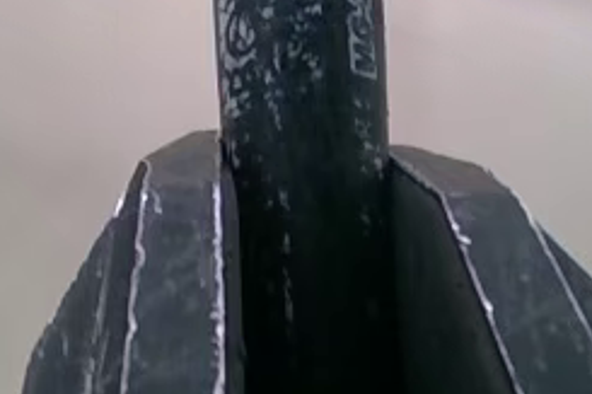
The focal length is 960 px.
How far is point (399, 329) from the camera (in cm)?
8.1
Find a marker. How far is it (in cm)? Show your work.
Pixel: (293, 39)
Endpoints: (223, 148), (387, 140)
Apparent size = sqrt((387 - 223)**2 + (148 - 140)**2) = 164 px
Actual size ~ 1.5 cm
Depth = focal length * actual size / apparent size = 960 * 1.5 / 164 = 8.8 cm
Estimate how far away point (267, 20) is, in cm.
8.9
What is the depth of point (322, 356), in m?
0.078
